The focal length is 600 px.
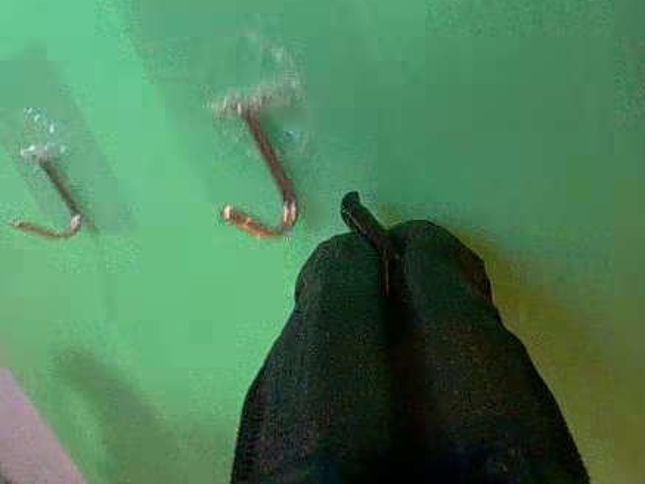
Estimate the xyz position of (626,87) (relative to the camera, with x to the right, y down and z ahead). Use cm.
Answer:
(3.8, -1.9, 7.3)

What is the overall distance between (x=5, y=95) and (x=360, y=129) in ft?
0.395

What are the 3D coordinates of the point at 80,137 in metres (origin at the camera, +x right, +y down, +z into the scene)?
(-0.064, -0.027, 0.156)

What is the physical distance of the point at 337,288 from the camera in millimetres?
82

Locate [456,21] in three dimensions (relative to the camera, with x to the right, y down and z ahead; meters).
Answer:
(0.019, -0.031, 0.080)

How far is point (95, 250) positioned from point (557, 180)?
14.6 cm

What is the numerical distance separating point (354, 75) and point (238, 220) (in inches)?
1.56

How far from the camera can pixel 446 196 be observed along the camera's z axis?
0.097 m

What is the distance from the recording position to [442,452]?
60 millimetres

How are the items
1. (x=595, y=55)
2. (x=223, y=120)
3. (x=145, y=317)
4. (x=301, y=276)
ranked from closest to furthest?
(x=595, y=55)
(x=301, y=276)
(x=223, y=120)
(x=145, y=317)

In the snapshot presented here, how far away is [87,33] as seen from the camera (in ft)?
0.426

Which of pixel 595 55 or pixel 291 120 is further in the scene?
pixel 291 120

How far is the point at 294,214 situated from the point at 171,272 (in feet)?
0.193

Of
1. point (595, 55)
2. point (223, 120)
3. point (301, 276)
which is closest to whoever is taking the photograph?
point (595, 55)

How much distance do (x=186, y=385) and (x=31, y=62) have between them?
0.361 feet

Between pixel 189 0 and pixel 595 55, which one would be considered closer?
pixel 595 55

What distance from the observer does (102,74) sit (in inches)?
5.30

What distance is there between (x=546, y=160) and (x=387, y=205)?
0.030 metres

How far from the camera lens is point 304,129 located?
10.7cm

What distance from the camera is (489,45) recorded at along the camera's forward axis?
0.261ft

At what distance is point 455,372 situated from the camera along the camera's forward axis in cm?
6.5

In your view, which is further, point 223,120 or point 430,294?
point 223,120

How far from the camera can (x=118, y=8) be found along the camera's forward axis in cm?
11.9
